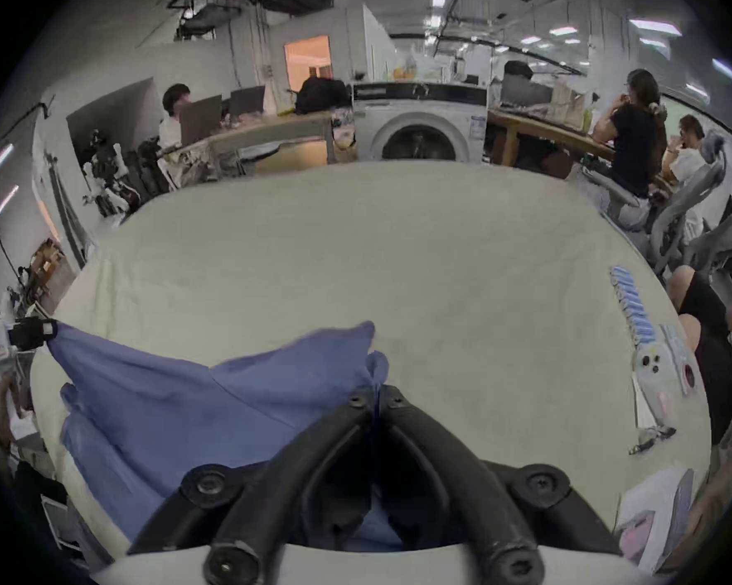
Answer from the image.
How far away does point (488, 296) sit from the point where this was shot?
29 centimeters.
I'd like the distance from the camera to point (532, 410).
18 centimeters.
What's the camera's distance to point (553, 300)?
27 centimeters.
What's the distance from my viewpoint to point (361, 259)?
36 centimeters.
